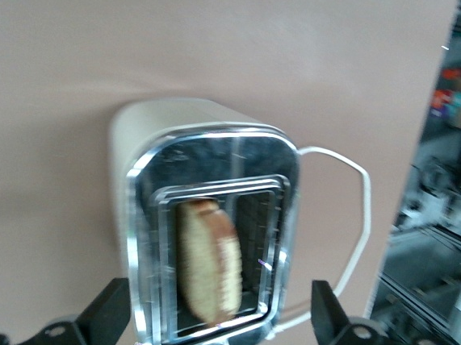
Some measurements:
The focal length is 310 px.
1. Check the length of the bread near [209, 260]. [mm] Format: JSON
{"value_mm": 105}
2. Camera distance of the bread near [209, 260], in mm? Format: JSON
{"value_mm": 234}
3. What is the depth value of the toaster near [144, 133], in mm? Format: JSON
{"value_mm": 239}
